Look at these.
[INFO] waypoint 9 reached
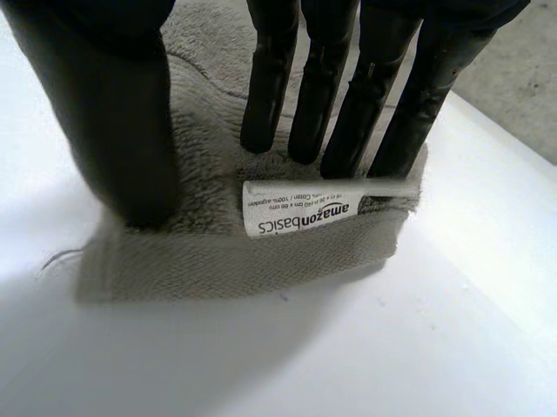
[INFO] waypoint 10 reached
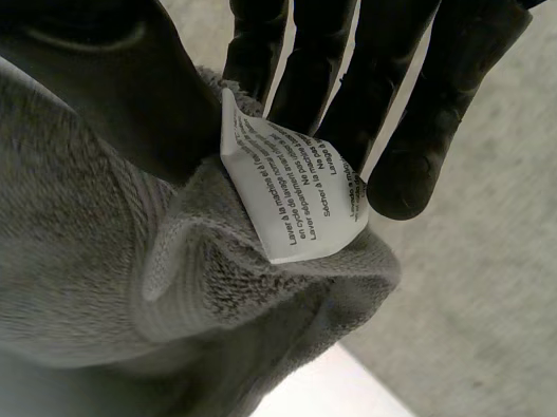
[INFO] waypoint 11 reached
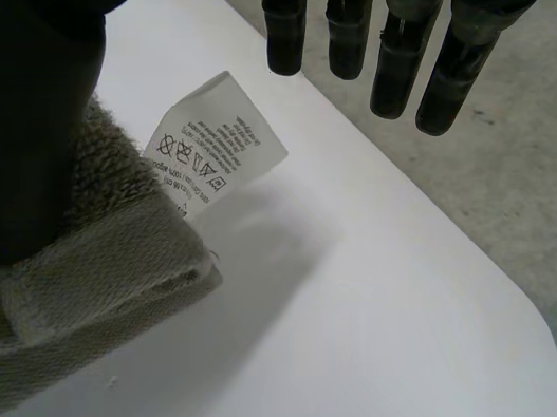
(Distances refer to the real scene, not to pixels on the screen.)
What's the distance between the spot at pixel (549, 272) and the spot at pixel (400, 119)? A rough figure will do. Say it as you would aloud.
Two hundred sixty millimetres.
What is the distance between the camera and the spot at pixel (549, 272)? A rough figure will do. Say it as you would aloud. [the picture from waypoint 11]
Five hundred ten millimetres.
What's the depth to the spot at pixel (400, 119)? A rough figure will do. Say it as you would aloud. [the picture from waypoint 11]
Five hundred twenty millimetres.
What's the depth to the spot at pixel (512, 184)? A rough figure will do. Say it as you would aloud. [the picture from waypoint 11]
Four hundred ninety-five millimetres.
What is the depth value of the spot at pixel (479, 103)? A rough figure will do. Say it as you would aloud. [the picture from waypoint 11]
Four hundred eighty-two millimetres.
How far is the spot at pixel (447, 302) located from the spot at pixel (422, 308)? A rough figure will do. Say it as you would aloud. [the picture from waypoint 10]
Forty millimetres.
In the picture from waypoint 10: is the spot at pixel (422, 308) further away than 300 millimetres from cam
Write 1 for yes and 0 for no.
1
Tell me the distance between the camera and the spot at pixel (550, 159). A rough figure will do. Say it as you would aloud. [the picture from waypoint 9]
Five hundred sixty-seven millimetres.
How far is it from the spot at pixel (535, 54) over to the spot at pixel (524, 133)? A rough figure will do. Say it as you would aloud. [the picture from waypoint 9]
One hundred twenty-six millimetres.
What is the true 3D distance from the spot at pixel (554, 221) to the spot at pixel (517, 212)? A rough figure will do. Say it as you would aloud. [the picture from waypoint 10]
Forty-seven millimetres.
